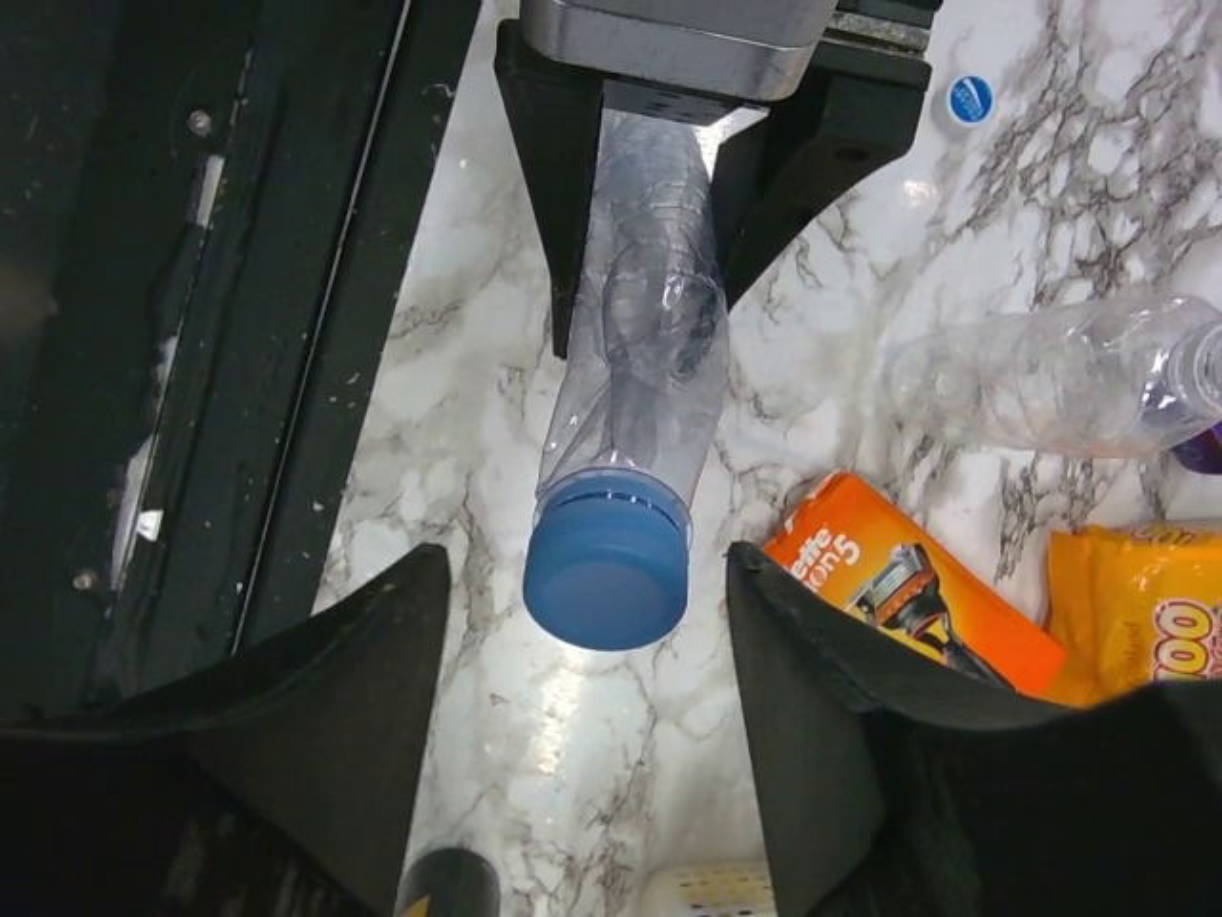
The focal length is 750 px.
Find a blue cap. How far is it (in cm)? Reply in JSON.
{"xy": [604, 587], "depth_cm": 13.9}
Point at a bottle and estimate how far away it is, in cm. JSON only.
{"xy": [642, 392], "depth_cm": 18.1}
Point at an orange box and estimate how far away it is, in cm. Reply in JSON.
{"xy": [850, 545], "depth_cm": 41.2}
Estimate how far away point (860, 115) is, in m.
0.149
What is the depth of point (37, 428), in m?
0.375
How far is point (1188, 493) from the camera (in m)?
0.456
